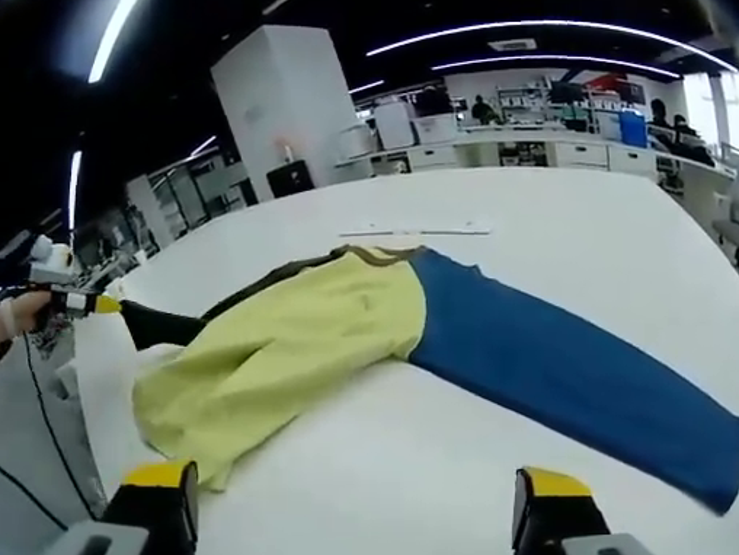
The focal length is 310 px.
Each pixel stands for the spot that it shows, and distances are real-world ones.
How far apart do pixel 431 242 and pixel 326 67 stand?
319.7cm

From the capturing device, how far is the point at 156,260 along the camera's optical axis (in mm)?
1279

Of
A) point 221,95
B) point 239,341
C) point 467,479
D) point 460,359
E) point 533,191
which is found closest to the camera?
point 467,479

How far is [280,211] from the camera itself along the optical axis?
3.626 feet

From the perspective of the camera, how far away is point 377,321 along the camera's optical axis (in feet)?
0.982

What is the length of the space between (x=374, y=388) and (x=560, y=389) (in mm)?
145

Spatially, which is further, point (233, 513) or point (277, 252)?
point (277, 252)

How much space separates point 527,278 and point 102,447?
0.539 m

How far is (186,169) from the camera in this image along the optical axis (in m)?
4.706

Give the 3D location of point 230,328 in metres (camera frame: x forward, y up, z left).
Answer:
(0.307, -0.052, 0.151)

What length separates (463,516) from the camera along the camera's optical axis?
12.4 centimetres

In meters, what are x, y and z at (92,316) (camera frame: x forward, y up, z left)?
(0.826, -0.103, 1.073)

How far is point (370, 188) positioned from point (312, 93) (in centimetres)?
226.7

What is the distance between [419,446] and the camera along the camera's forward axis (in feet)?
0.573

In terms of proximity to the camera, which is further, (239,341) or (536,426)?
(239,341)

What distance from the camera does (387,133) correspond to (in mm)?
2314

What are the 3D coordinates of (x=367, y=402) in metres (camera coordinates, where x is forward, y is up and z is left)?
(0.220, -0.095, 0.001)

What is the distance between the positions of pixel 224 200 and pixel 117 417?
524.3 centimetres

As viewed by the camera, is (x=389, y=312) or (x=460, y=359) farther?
(x=389, y=312)

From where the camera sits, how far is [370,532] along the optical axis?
127 mm

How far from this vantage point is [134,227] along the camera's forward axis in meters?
4.233

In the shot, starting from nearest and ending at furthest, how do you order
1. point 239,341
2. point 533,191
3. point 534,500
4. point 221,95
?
point 534,500, point 239,341, point 533,191, point 221,95

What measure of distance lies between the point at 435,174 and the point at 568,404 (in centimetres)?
94.6
